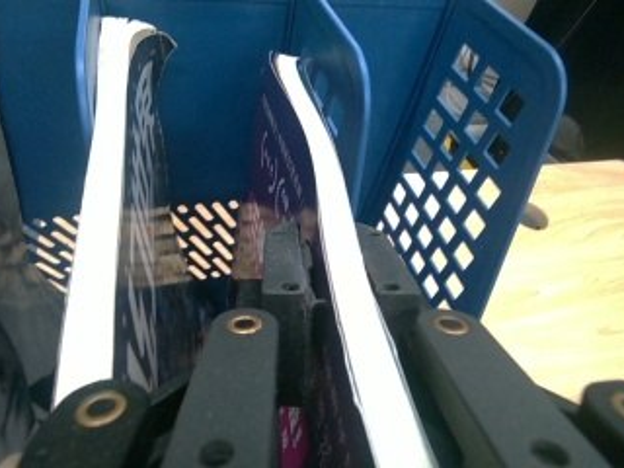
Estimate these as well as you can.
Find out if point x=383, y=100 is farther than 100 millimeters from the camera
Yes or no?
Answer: Yes
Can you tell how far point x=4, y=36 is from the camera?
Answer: 155 millimeters
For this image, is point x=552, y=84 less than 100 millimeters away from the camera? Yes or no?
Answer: No
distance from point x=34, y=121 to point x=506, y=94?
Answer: 213 millimeters
